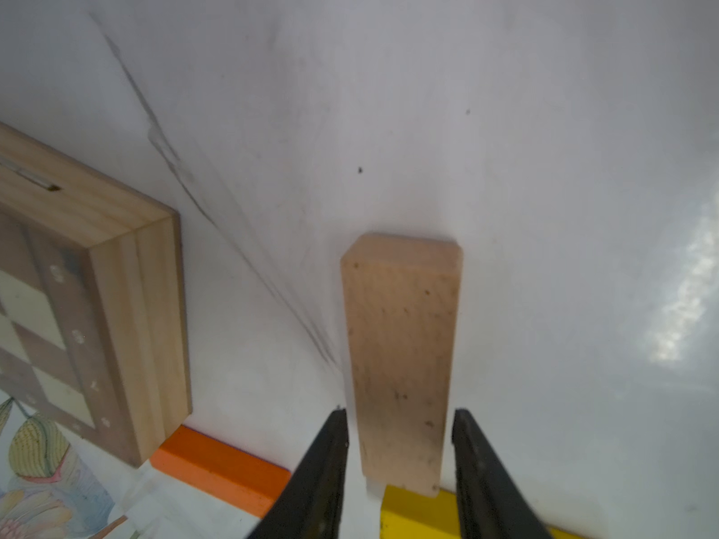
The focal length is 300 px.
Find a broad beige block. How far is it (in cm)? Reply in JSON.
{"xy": [399, 274], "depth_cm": 6.9}
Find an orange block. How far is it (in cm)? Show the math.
Position in the image: (246, 481)
Edges: (208, 493), (230, 446)
Apparent span = √((230 − 208)² + (493 − 446)²) = 52 px
Physical span ≈ 2.8 cm
Distance = focal length × physical span ÷ apparent span = 300 × 2.8 ÷ 52 = 16.2 cm
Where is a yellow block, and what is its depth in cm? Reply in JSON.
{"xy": [414, 517], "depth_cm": 12.1}
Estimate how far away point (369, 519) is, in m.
0.162
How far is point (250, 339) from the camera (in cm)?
12.3
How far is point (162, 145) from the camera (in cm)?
9.3
